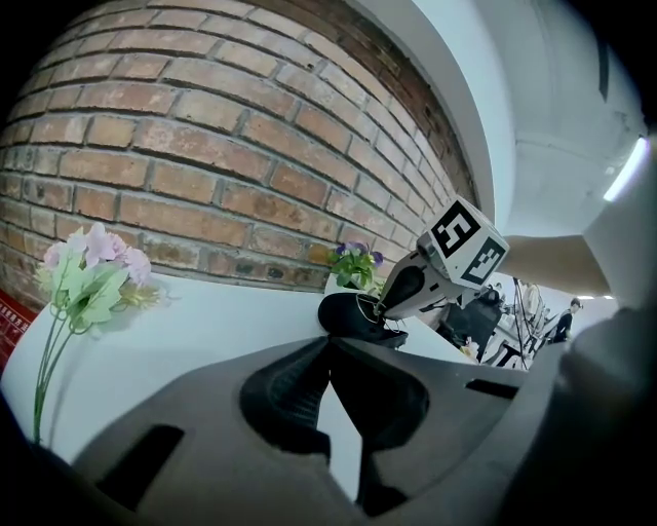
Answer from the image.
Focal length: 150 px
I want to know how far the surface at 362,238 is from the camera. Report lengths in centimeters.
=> The camera is 38.8 centimeters from the surface at 362,238.
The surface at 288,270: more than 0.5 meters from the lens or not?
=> no
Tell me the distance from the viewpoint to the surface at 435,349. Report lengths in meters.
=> Around 0.310 meters.
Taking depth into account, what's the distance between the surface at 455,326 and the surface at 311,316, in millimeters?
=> Somewhere around 1397 millimeters.
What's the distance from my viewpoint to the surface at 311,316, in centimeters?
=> It's 28.3 centimeters away.
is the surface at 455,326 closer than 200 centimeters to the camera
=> yes
